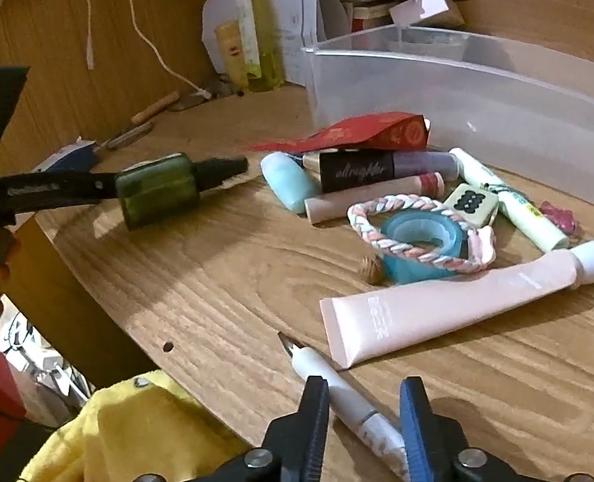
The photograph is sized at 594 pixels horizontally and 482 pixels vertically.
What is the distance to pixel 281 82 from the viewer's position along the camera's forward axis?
0.473 metres

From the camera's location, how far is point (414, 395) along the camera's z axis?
3.65 inches

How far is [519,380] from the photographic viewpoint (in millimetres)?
116

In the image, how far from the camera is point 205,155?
12.99 inches

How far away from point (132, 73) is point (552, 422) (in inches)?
22.88

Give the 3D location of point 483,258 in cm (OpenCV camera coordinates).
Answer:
(8.6, 0.6, 15.4)

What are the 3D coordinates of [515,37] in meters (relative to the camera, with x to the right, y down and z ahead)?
(0.260, -0.280, 0.359)

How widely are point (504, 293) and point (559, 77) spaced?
0.281m

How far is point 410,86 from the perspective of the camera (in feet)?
0.788

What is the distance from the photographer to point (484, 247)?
157 mm

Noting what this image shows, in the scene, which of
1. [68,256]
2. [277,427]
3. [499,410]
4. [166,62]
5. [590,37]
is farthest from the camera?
[166,62]

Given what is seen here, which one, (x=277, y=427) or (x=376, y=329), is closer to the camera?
(x=277, y=427)

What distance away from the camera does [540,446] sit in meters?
0.093

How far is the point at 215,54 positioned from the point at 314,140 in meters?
0.413

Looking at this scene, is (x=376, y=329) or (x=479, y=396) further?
(x=376, y=329)

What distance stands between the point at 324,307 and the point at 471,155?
170mm

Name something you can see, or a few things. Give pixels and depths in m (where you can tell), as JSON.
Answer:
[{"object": "pink tube", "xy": [457, 303], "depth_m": 0.137}, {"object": "clear plastic bin", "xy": [480, 101]}, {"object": "white pen", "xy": [350, 409], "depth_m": 0.117}]

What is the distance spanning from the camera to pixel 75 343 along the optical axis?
51.1 centimetres
